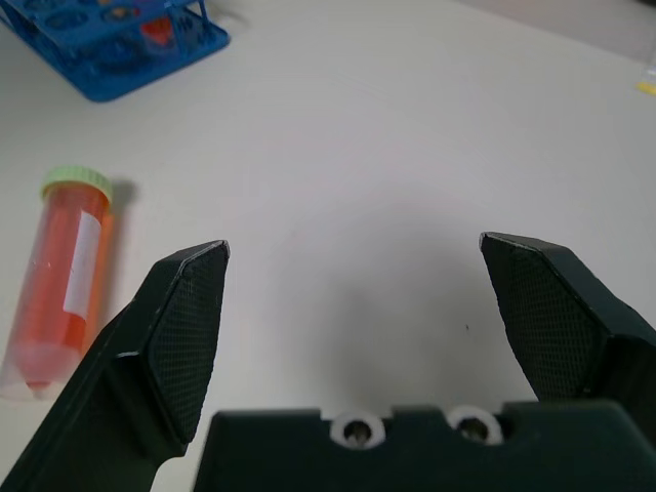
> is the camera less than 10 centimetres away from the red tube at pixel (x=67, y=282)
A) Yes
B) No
B)
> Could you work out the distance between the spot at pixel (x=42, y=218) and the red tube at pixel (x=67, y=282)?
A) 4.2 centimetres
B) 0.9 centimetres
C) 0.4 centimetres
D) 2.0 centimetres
A)
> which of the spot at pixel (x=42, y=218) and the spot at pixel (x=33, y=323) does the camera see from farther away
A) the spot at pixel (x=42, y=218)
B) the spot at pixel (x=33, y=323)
A)
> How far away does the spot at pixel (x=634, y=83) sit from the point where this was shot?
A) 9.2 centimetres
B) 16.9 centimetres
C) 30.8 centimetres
C)
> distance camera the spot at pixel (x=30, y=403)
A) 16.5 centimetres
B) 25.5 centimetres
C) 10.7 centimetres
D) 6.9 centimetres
A)
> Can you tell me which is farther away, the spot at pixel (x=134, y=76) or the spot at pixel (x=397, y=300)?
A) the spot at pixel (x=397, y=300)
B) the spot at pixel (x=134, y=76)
B)
